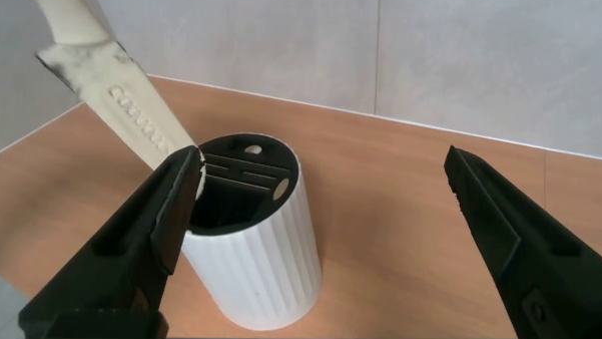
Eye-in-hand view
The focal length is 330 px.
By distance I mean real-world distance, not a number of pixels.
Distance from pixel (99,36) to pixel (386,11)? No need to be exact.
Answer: 0.49 meters
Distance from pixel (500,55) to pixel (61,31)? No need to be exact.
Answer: 0.58 meters
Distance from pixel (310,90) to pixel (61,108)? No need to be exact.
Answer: 0.68 meters
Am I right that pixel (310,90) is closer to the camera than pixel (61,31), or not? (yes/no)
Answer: no
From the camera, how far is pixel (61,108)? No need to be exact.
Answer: 0.88 meters
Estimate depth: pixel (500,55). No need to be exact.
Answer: 0.52 meters
